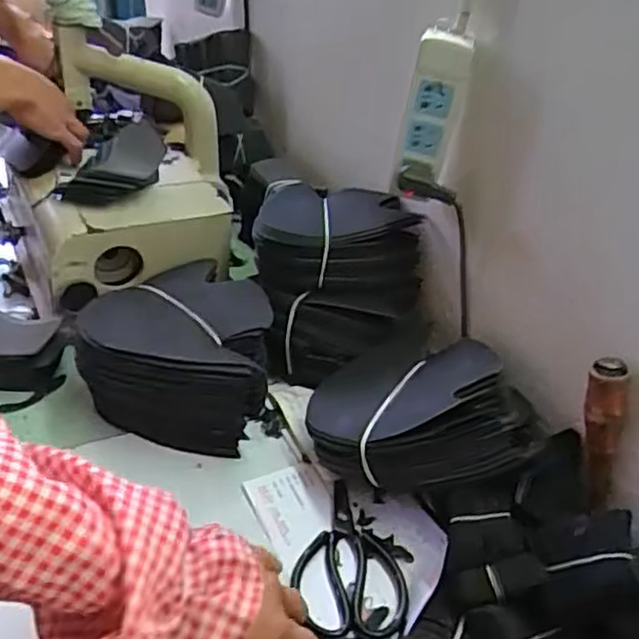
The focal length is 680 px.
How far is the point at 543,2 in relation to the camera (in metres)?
0.611

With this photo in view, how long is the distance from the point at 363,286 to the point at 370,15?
2.802 ft

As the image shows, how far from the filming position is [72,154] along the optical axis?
2.744ft

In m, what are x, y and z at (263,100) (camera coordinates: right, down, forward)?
(-0.095, -0.371, 1.145)

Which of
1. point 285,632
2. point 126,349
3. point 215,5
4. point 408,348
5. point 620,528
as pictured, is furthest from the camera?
point 215,5

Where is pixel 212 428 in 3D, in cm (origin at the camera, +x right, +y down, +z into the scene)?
(-10.6, 10.9, 67.3)

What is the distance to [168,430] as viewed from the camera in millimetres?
679

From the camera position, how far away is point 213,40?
1122mm

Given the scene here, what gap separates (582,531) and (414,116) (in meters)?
0.418

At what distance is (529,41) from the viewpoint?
64.1 centimetres

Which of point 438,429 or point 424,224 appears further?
point 424,224

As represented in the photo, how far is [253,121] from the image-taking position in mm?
1169

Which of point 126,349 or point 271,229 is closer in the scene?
point 126,349

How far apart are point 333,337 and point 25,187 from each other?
41.8 cm

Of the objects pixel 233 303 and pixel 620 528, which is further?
pixel 233 303

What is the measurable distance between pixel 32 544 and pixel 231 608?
0.387ft

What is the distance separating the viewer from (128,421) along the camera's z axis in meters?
0.690

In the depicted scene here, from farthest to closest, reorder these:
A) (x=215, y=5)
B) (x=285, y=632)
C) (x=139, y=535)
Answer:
1. (x=215, y=5)
2. (x=285, y=632)
3. (x=139, y=535)

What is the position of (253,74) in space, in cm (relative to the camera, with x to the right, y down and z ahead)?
(-11.1, -40.9, 112.6)

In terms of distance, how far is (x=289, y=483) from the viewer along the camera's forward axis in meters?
0.674

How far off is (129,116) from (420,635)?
30.19 inches

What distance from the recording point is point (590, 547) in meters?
0.537

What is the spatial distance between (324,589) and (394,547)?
0.078 m
